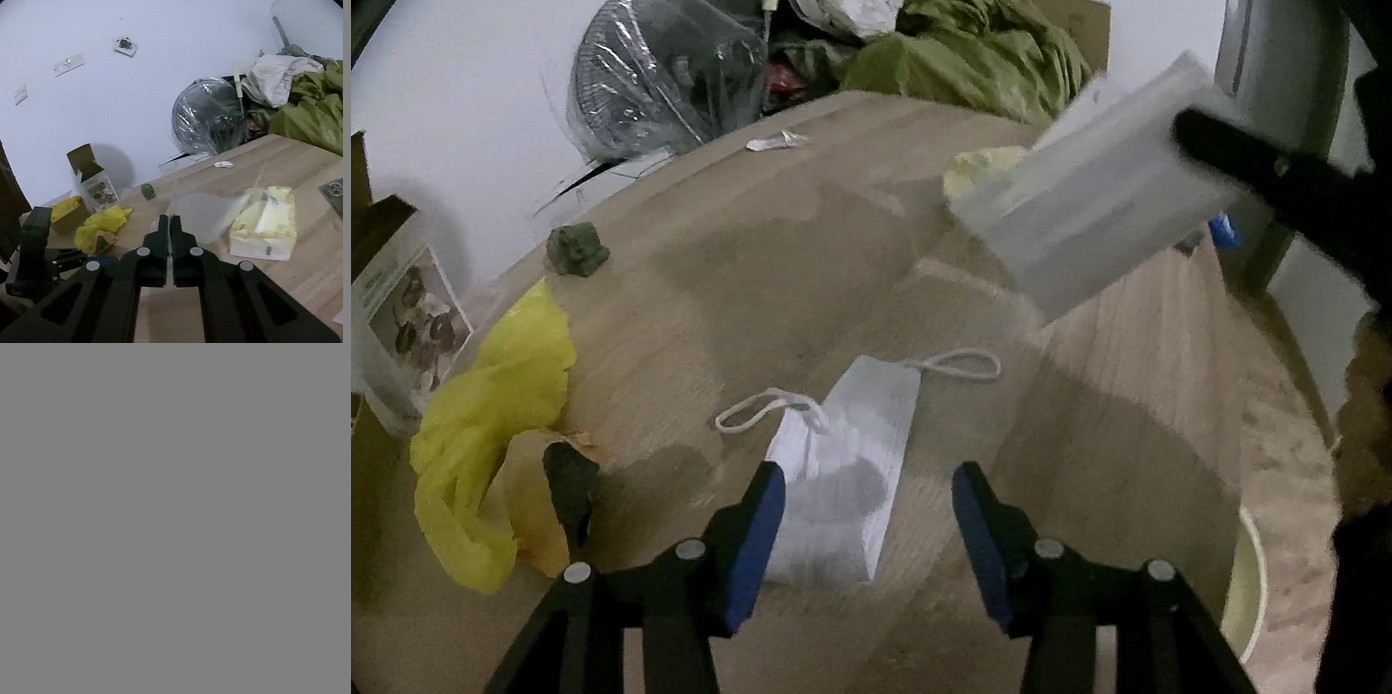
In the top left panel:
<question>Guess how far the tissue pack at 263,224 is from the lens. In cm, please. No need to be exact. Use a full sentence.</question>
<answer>Seen from the camera, the tissue pack at 263,224 lies at a depth of 17 cm.</answer>
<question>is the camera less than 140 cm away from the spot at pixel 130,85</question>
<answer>Yes.</answer>
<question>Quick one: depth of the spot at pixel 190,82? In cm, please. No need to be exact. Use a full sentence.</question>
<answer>The camera is separated from the spot at pixel 190,82 by 79 cm.</answer>
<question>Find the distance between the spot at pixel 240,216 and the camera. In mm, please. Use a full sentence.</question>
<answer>The estimated depth of the spot at pixel 240,216 from the camera is 220 mm.</answer>
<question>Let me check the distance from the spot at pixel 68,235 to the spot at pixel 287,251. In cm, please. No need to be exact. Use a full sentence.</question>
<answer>The straight-line distance between the spot at pixel 68,235 and the spot at pixel 287,251 is 56 cm.</answer>
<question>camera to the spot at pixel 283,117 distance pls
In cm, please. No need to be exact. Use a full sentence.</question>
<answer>Seen from the camera, the spot at pixel 283,117 lies at a depth of 48 cm.</answer>
